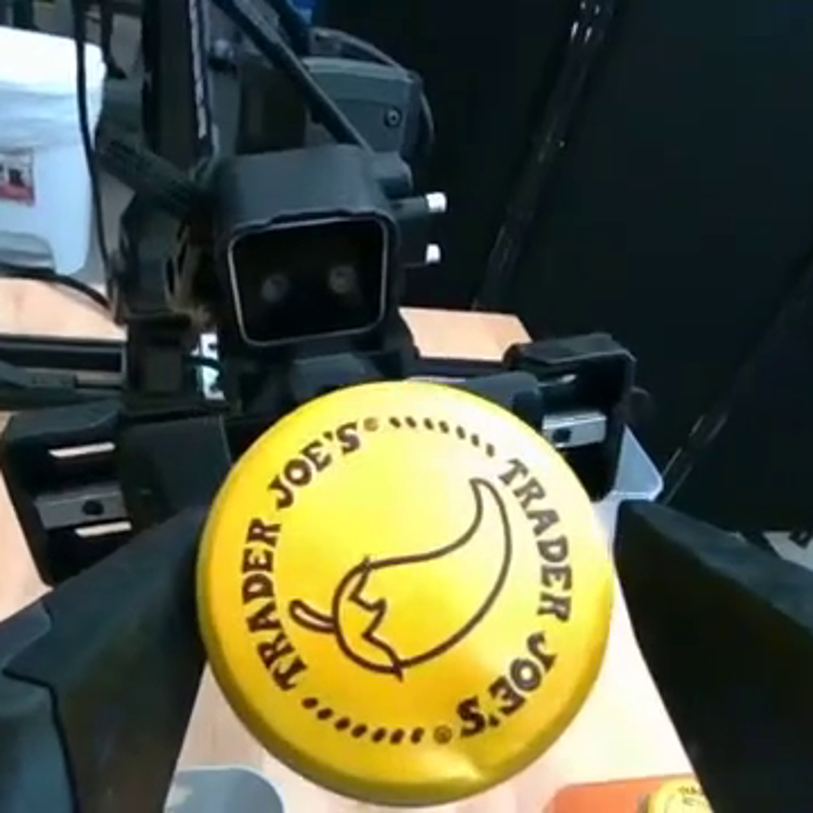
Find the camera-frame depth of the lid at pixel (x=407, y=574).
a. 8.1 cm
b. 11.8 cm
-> a
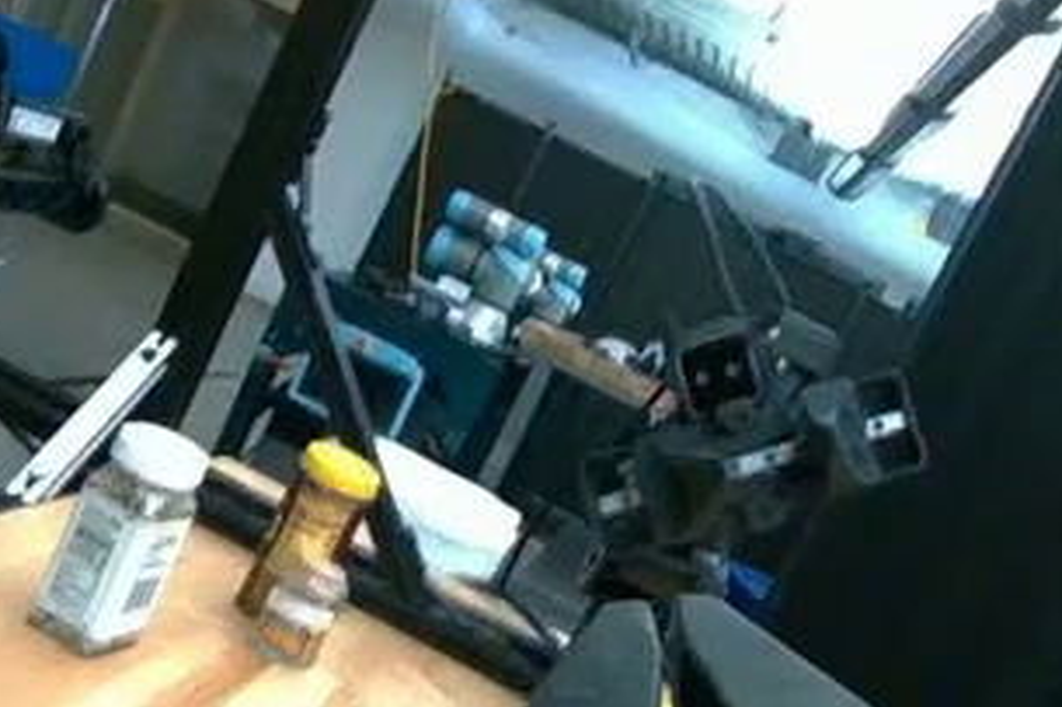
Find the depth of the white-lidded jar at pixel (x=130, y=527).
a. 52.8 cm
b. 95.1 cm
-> a
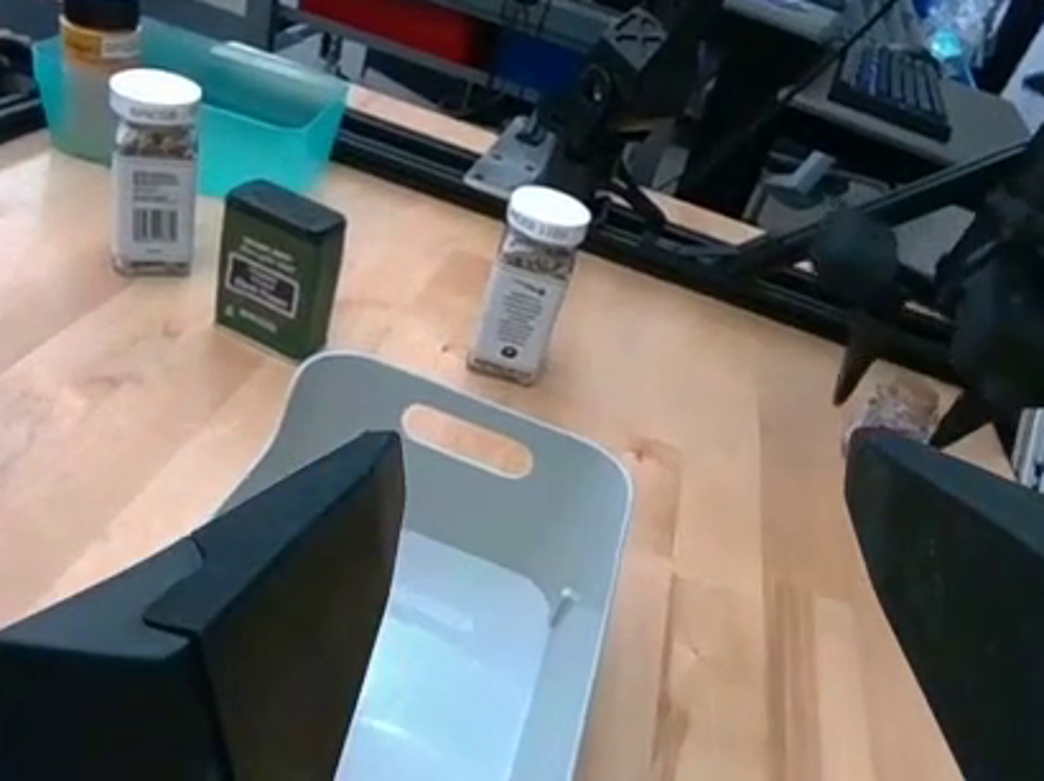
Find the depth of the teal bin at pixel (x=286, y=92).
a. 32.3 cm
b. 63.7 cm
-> b
